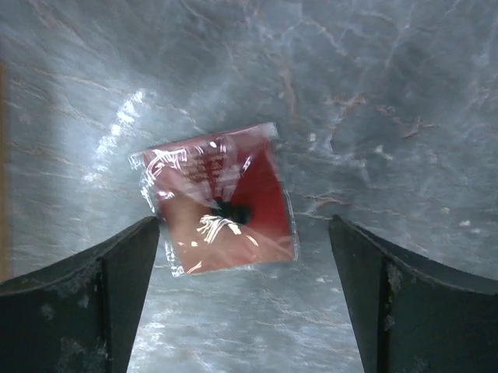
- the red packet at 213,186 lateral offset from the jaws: Left: 0.014 m
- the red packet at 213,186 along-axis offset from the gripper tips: 0.010 m
